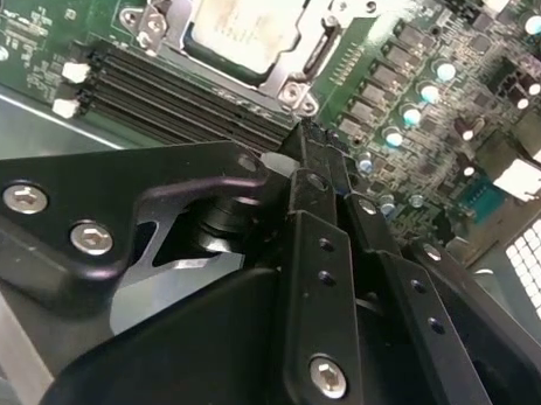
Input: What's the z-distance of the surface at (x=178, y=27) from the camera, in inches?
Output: 8.0 inches
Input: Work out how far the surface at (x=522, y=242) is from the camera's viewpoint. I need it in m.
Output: 0.223 meters
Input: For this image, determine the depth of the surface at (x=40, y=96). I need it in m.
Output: 0.235 meters
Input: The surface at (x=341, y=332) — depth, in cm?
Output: 7.2 centimeters
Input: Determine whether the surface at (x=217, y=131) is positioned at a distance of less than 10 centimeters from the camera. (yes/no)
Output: no
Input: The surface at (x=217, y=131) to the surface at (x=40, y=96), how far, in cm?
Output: 9.2 centimeters
